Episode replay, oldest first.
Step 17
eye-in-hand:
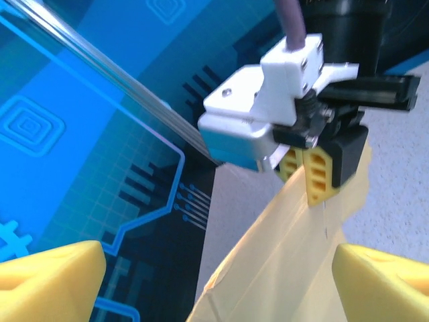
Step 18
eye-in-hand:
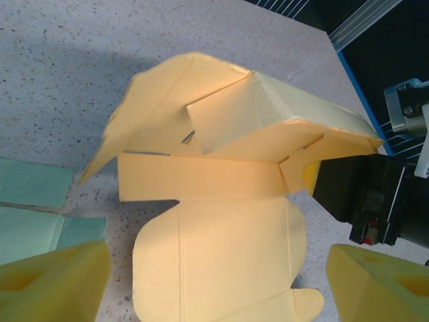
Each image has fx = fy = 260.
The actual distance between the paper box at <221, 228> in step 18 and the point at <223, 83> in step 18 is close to 13.5 cm.
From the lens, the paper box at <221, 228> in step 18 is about 23.2 cm away.
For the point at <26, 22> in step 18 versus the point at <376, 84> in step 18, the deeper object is the point at <376, 84> in step 18.
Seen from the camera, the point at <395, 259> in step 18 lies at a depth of 7.5 cm.
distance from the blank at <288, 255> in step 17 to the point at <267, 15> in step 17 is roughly 58.0 cm
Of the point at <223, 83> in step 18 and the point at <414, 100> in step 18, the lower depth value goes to the point at <223, 83> in step 18.
